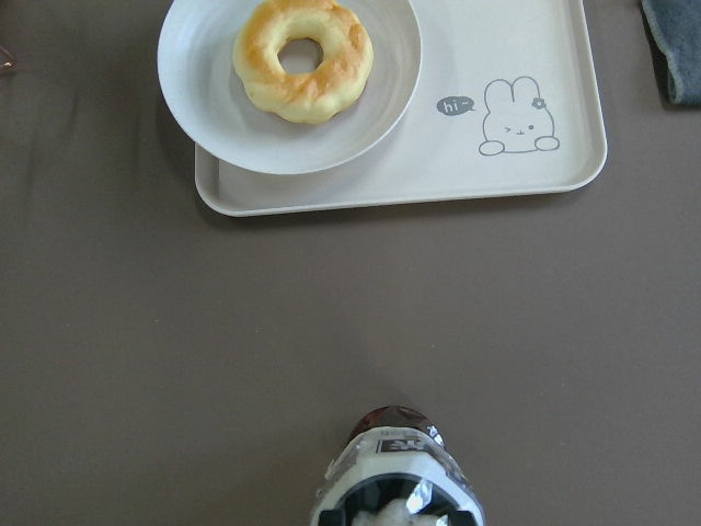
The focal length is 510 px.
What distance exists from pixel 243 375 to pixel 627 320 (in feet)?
0.895

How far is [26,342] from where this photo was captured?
38.3 centimetres

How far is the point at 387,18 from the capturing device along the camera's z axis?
40.2 centimetres

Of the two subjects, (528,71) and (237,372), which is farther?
(528,71)

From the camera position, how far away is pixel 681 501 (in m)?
0.326

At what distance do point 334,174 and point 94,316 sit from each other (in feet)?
0.693

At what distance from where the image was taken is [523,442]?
341mm

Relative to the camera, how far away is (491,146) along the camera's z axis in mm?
385

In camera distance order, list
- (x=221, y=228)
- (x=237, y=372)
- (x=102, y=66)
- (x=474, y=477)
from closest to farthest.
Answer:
1. (x=474, y=477)
2. (x=237, y=372)
3. (x=221, y=228)
4. (x=102, y=66)

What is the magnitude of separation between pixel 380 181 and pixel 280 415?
186mm

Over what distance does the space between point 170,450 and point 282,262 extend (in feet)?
0.509

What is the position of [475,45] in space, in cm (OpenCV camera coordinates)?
(9.9, -17.2, 40.4)

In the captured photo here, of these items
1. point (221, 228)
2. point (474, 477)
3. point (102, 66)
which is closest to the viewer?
point (474, 477)

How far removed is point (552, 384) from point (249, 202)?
0.840ft

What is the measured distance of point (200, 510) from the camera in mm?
348

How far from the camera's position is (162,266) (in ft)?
1.270

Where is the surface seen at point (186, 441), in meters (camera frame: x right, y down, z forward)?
(-0.117, 0.127, 0.359)

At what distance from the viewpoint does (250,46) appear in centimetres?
37.5

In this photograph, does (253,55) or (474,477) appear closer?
(474,477)

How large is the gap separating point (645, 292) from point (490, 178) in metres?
0.135

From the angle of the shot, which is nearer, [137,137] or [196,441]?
[196,441]

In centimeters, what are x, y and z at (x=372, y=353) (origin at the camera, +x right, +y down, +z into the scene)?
(1.5, 6.6, 36.1)

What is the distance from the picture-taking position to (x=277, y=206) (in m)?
0.386
